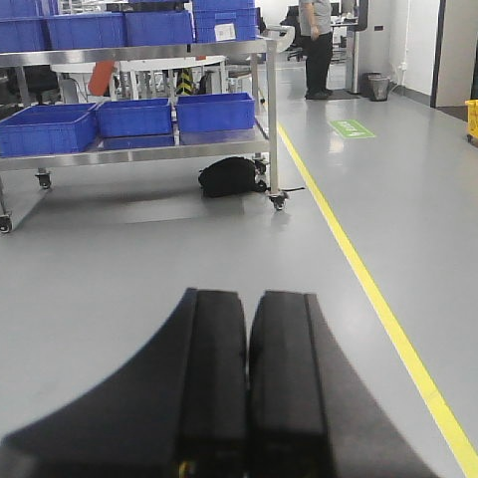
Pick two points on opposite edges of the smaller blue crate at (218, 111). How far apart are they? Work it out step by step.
Real size: about 44.1 cm
Edge pixels: (177, 114), (254, 110)
Size in pixels = sqrt((254 - 177)^2 + (114 - 110)^2) = 77 px
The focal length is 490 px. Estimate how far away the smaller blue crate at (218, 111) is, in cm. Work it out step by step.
Depth = focal length * real size / size in pixels = 490 * 44.1 / 77 = 280.6 cm
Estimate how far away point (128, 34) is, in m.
2.382
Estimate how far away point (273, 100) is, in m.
2.491
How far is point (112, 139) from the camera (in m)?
2.671
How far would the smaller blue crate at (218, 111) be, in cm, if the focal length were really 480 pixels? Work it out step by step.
Depth = focal length * real size / size in pixels = 480 * 44.1 / 77 = 274.9 cm
